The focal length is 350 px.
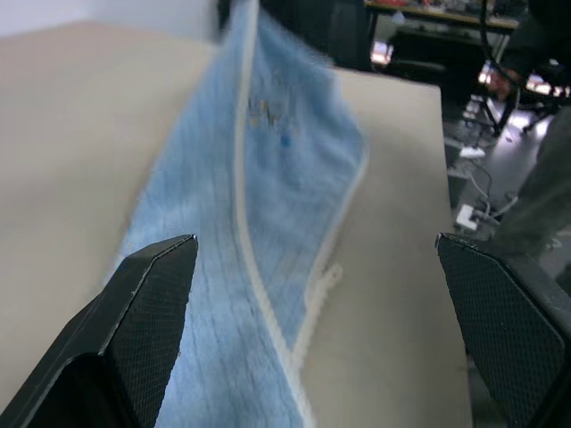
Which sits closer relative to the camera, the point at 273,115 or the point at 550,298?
the point at 550,298

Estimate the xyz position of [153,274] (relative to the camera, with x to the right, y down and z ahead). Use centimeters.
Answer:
(-2.7, 1.2, 7.3)

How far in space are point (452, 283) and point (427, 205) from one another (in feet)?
0.841

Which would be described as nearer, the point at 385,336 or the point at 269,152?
the point at 385,336

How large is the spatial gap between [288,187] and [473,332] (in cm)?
23.9

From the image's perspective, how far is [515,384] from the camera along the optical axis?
67 mm

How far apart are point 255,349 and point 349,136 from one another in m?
0.279

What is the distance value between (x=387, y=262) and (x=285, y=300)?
9.0 cm

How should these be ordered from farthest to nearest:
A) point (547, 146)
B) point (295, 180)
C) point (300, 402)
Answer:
point (547, 146)
point (295, 180)
point (300, 402)

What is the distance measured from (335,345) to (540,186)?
0.955 m

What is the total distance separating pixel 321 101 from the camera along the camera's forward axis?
14.18 inches

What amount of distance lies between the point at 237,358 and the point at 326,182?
194 millimetres

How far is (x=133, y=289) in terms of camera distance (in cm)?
6.6

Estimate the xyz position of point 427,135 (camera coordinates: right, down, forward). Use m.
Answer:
(0.187, -0.107, 0.463)

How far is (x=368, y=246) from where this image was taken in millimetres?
274

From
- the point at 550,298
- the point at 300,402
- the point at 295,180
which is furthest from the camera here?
the point at 295,180

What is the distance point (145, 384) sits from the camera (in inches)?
2.62

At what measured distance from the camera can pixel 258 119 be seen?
321 mm

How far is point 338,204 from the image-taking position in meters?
0.307

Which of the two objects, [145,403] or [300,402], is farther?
[300,402]

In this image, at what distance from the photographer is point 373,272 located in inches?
9.92

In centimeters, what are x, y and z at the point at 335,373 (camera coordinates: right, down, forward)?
(2.7, 8.5, 18.9)

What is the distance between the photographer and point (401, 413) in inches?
6.89
